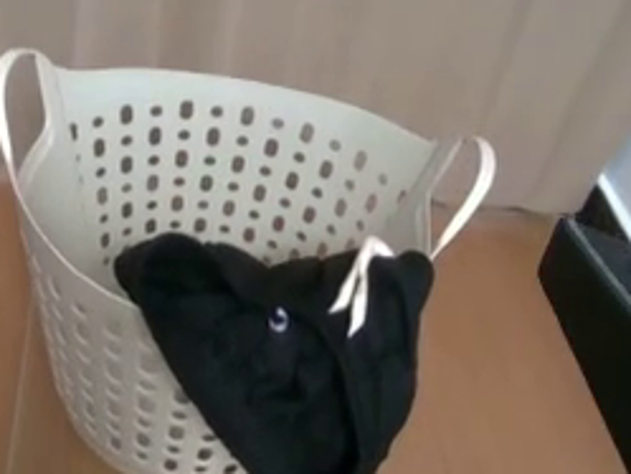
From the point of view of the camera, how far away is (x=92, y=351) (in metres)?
0.713

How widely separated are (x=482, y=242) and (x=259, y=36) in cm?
50.5

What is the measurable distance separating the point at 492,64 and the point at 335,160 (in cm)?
34.2

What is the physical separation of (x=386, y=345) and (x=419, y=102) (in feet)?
2.061

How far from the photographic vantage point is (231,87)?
3.006ft

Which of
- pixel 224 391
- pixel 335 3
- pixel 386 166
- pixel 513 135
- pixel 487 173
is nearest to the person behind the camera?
pixel 224 391

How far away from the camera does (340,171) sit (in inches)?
37.42

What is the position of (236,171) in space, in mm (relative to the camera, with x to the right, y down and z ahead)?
(-95, -78, 987)

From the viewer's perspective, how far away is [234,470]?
2.738 ft

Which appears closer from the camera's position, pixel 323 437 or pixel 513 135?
pixel 323 437

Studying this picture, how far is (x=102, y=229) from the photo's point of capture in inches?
37.86

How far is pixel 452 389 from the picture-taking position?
109.5 cm

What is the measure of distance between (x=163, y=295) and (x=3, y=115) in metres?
0.214

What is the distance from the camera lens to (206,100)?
92.0 cm

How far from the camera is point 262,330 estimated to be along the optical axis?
621 millimetres

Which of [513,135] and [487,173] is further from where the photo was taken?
[513,135]

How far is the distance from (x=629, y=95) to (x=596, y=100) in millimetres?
44

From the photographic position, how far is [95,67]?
1057mm

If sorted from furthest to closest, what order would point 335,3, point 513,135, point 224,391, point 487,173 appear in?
point 513,135 → point 335,3 → point 487,173 → point 224,391

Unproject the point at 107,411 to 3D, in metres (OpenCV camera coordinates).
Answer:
(-0.200, 0.169, 0.772)

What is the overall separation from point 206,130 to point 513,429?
534mm

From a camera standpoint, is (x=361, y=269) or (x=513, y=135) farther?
(x=513, y=135)

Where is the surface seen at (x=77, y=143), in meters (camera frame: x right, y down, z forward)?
(-0.255, -0.101, 0.864)
